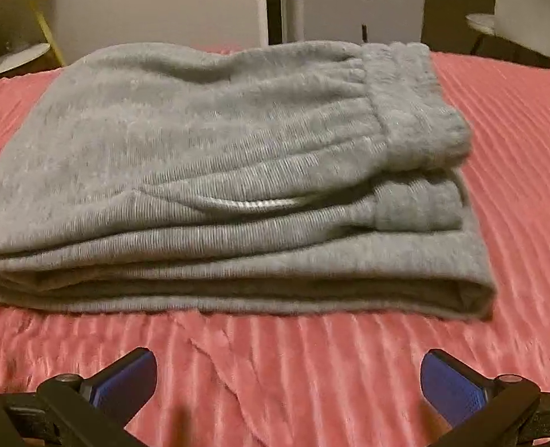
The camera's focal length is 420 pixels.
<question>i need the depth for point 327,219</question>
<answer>approximately 22.0 centimeters</answer>
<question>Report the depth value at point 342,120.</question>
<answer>approximately 25.1 centimeters</answer>
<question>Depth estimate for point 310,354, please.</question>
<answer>approximately 19.7 centimeters</answer>
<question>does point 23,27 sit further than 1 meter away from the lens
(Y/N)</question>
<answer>Y</answer>
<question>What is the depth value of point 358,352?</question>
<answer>approximately 19.5 centimeters</answer>
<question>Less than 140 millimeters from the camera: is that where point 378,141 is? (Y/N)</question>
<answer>N</answer>
